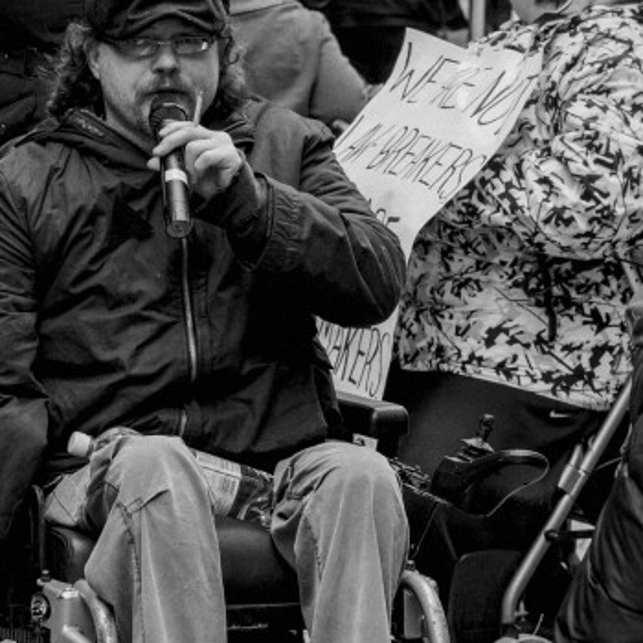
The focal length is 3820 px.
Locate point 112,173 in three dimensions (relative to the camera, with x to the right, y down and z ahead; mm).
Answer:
(-365, -259, 6696)

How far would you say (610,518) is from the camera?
520 centimetres

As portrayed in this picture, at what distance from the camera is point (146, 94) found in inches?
264

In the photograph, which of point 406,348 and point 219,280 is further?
point 406,348

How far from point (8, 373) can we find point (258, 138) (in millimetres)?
829

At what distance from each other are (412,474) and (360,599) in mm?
941

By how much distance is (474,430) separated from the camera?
819cm

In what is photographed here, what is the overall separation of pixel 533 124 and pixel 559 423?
645 millimetres

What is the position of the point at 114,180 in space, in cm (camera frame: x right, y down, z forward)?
(-36, -25, 667)

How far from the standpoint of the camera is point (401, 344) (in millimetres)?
8437

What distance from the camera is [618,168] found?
7824 millimetres

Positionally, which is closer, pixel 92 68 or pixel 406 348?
pixel 92 68

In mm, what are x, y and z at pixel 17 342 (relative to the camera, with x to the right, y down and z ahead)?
(-510, 35, 6421)

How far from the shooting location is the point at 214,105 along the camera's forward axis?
6928mm

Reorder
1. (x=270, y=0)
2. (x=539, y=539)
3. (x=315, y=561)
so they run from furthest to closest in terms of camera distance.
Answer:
(x=270, y=0), (x=539, y=539), (x=315, y=561)

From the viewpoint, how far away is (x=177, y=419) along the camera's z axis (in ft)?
21.3

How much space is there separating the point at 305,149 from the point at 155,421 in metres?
0.81

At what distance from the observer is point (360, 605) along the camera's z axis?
581 cm

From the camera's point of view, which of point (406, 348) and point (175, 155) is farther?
point (406, 348)

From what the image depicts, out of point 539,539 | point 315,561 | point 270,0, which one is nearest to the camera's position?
point 315,561

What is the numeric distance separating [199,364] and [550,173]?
160 centimetres

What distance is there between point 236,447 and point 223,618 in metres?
0.71

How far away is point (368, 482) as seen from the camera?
603cm
